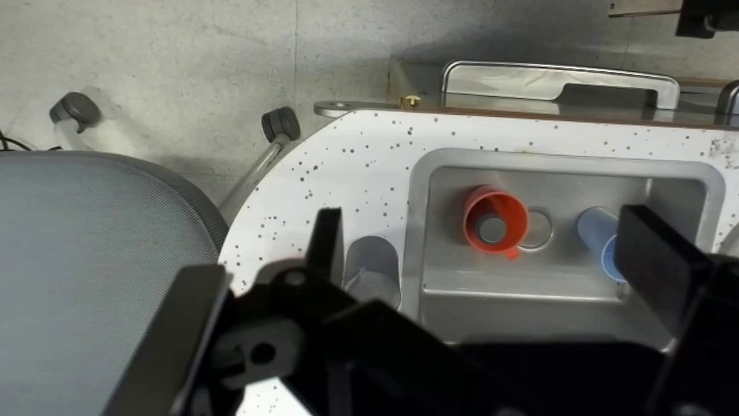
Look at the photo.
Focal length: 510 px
Input: With the gripper camera fixed, should the blue cup seen at (x=597, y=221) be shifted right or left to centre it horizontally?
Output: left
Input: The orange cup seen at (x=493, y=202) narrower than 0.03 metres? Write 1 for yes and 0 for no.
Output: 0
Input: how far and which way, in camera directions (left/right, up/down, forward/back), is the blue cup seen at (x=597, y=221) from the orange cup seen at (x=493, y=202)? Use metres. Roughly is fine. Use signs: + is right and up and forward.
Output: 0.10, -0.02, 0.01
